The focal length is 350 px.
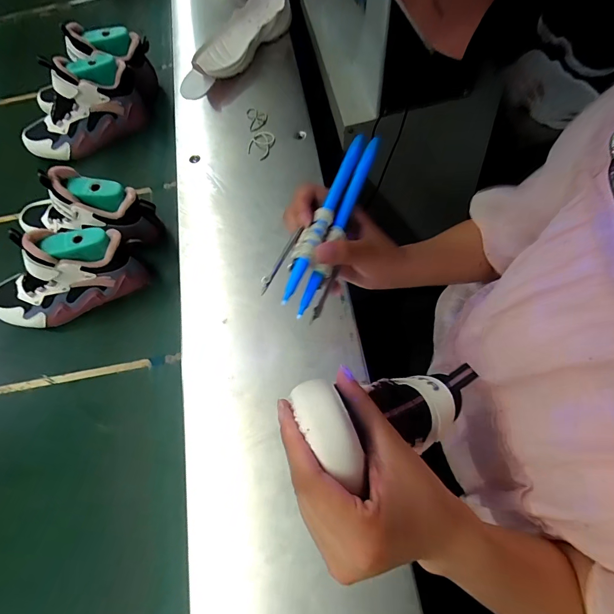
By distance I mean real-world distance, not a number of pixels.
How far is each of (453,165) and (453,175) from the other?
0.034 meters

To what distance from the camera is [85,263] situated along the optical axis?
1.480ft

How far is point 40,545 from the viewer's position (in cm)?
42.1

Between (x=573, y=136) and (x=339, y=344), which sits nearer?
(x=573, y=136)

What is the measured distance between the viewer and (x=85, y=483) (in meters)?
0.448

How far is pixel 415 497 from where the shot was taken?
0.195 meters

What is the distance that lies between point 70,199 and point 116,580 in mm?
474

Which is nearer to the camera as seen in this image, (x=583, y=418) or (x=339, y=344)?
(x=583, y=418)

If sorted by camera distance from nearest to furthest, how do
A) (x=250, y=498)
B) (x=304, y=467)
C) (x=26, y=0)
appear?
(x=304, y=467)
(x=250, y=498)
(x=26, y=0)

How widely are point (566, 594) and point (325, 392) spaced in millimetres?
256

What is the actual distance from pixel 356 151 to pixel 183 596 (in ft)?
1.663

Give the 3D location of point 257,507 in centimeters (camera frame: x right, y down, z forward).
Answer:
(-5.6, 22.5, 38.8)

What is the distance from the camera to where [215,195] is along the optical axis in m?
0.533

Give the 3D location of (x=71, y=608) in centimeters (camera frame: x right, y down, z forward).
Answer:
(-26.6, 34.1, 39.2)

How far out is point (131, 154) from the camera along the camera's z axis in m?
0.656

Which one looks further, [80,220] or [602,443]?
[80,220]

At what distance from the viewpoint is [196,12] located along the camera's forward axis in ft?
5.133

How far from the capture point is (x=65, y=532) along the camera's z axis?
1.398ft

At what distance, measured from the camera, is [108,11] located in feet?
2.342

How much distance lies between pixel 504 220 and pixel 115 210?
1.618ft

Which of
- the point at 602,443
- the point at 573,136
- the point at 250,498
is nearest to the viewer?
the point at 602,443

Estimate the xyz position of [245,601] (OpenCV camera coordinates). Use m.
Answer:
(-0.063, 0.302, 0.356)

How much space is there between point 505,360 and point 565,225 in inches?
5.08
